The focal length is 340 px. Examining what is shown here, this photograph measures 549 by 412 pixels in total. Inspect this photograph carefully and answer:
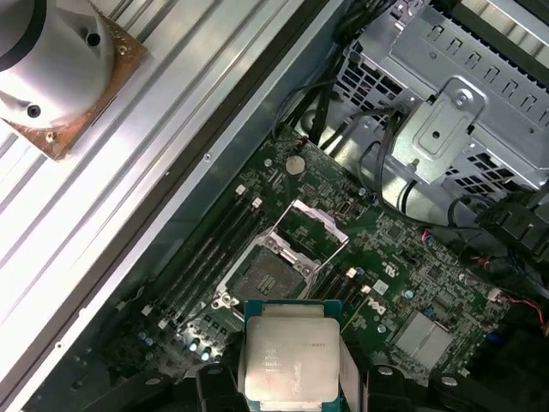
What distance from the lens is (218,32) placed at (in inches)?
14.92

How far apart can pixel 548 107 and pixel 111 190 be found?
416 mm

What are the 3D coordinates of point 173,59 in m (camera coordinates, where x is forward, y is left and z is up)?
(0.377, 0.110, 0.167)

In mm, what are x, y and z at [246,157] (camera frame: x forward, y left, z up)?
(332, 25, 51)

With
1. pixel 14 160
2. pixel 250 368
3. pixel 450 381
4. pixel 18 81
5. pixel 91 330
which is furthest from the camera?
pixel 14 160

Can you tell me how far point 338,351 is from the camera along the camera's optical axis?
0.152 m

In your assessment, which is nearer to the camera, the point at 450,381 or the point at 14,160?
the point at 450,381

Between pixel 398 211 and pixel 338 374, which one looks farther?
pixel 398 211

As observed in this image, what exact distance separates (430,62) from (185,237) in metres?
0.269

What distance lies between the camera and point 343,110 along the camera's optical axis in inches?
14.69

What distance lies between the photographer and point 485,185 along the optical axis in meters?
0.326

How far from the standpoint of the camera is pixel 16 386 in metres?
0.191

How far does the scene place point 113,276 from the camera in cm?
19.5

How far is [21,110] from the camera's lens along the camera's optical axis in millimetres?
333

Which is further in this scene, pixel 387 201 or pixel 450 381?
pixel 387 201

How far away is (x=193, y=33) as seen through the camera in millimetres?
378

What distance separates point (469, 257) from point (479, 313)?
5.9cm

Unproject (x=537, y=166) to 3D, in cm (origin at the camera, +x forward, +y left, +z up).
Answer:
(27.0, -21.3, 3.4)

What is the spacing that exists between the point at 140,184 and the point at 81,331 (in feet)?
0.669

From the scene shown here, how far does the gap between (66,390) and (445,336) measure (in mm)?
335

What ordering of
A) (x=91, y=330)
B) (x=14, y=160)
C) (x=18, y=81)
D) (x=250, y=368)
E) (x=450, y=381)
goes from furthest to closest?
(x=14, y=160), (x=18, y=81), (x=91, y=330), (x=250, y=368), (x=450, y=381)

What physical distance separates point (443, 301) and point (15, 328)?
454mm

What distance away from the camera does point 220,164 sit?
0.263m
